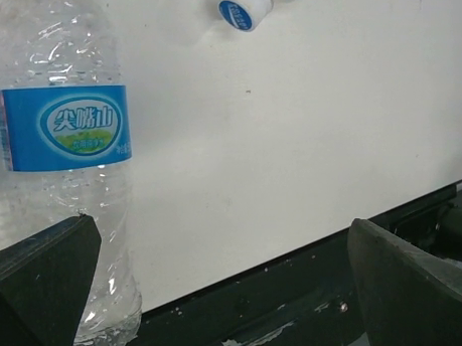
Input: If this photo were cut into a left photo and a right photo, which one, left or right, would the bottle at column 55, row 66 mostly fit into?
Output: left
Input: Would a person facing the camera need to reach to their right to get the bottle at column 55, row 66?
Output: yes
